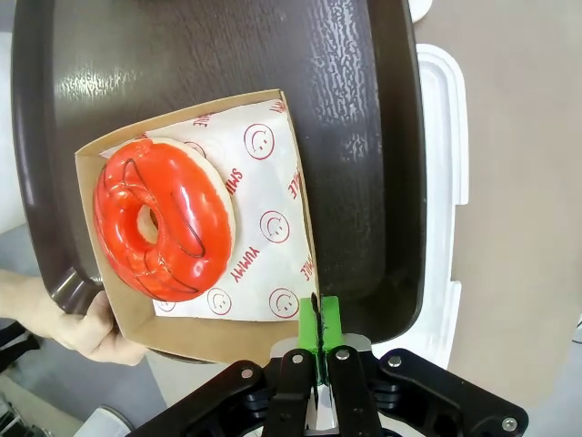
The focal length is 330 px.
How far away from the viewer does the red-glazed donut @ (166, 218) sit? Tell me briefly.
It's 15.2 centimeters away.

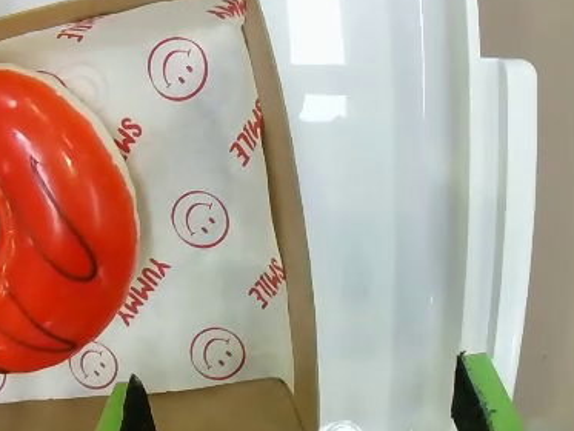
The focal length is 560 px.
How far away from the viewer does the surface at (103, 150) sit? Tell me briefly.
It's 13.6 centimeters away.

